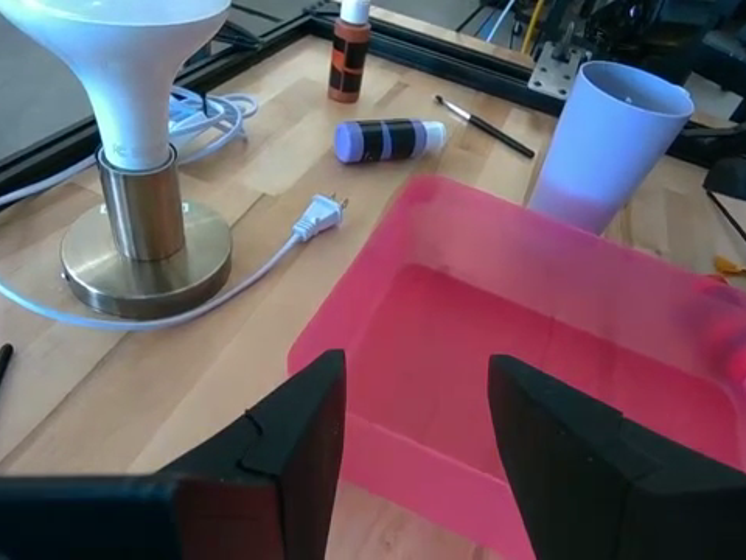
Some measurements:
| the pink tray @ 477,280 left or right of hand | right |
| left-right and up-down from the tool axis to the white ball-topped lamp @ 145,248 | left 14.1 cm and down 2.3 cm |
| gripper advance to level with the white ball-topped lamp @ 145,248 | 18.0 cm |
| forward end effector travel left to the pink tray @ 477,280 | 23.5 cm |
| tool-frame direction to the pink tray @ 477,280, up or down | down |
